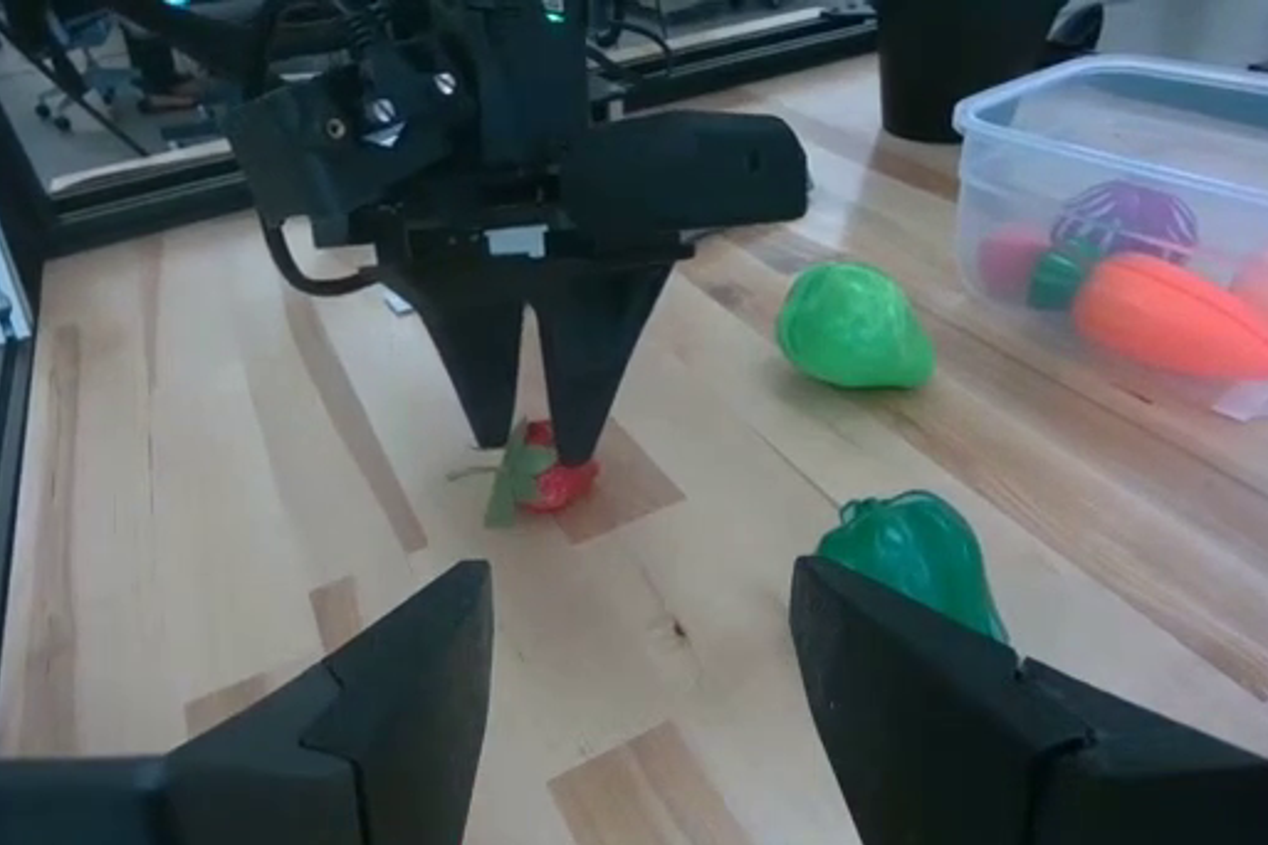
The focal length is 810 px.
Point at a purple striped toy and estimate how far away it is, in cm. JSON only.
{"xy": [1123, 218], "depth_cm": 29.5}
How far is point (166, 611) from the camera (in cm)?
27.2
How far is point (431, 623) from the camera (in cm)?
8.4
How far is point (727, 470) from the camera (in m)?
0.302
